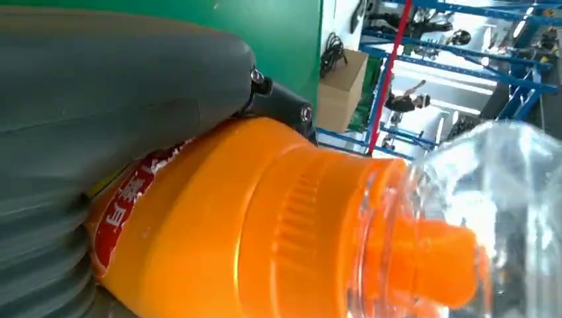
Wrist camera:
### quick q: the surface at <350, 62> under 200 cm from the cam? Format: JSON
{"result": true}

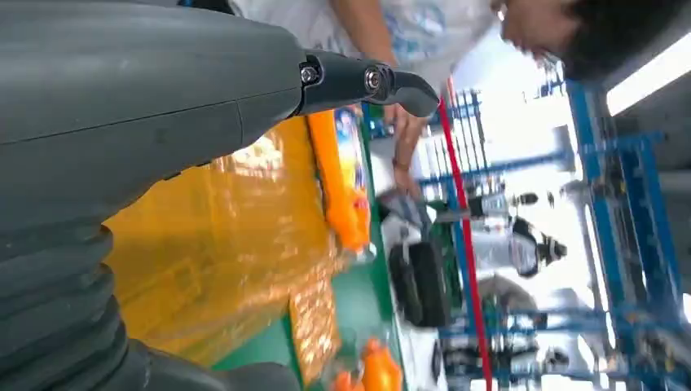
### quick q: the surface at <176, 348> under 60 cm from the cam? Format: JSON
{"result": true}

